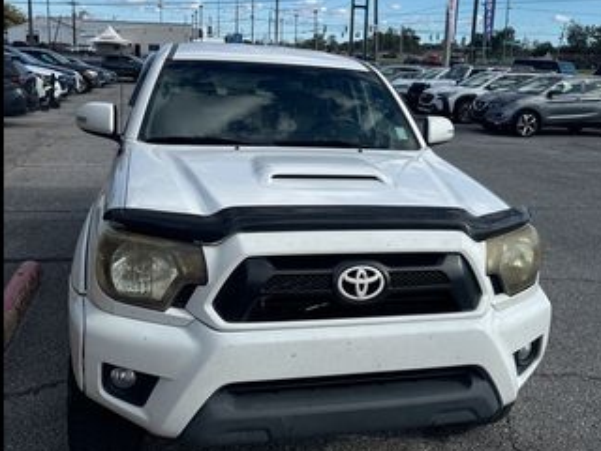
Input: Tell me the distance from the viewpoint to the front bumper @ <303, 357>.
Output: 8.9 feet
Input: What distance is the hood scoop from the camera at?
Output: 11.2 feet
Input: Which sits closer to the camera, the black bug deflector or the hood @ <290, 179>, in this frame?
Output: the black bug deflector
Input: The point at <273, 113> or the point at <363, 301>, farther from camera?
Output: the point at <273, 113>
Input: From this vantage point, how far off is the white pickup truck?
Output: 9.1 feet
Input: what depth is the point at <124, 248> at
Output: 9.2 feet
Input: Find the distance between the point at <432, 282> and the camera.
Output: 9.7 feet
